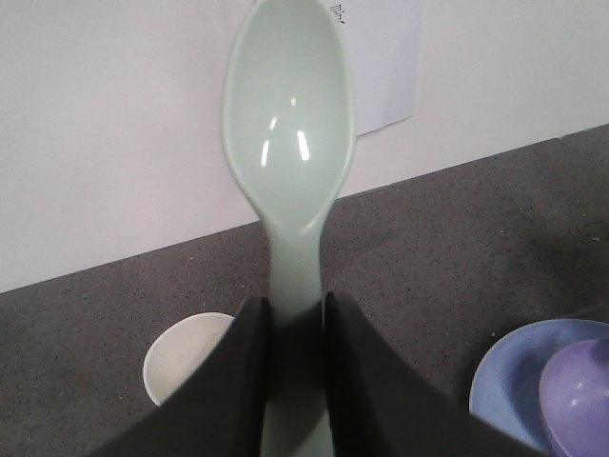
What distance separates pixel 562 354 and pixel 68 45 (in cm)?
54.7

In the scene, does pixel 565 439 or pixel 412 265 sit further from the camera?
pixel 412 265

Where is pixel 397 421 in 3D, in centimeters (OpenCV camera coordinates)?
(1.4, 3.0, 6.6)

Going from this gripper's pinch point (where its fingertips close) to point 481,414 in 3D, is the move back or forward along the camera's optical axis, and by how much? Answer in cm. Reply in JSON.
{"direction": "forward", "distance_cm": 29.7}

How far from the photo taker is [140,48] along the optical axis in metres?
0.473

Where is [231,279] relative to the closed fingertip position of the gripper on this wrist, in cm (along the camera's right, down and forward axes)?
(-8.2, 5.9, 47.1)

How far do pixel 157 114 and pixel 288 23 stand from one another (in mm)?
425

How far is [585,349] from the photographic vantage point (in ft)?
1.435

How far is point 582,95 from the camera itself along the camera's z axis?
26.67 inches

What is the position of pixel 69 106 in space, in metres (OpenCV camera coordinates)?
(-0.237, -0.107, 0.493)

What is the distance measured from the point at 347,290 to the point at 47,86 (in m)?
0.391

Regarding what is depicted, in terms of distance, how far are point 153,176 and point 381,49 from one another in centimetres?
30.8

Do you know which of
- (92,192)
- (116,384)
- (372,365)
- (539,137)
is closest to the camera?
(372,365)

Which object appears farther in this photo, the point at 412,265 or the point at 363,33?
the point at 412,265

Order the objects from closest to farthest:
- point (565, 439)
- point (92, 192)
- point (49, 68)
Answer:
point (565, 439) → point (49, 68) → point (92, 192)

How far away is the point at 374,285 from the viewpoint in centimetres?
55.7

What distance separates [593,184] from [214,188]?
505 mm

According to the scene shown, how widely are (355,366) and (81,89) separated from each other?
48.8 cm

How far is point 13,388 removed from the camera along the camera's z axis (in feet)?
1.700

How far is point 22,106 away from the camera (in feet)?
1.576

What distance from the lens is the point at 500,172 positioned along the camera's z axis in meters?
0.674

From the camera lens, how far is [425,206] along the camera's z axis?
64.4 cm

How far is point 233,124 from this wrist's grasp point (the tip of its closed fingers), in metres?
0.056

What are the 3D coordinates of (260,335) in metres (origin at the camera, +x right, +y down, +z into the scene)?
(-0.007, 0.026, 0.095)

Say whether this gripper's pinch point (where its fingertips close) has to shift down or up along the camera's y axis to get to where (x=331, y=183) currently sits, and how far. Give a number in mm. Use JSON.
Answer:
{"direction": "up", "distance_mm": 37}

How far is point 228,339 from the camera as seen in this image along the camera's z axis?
0.093m

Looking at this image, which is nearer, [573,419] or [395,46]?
[573,419]
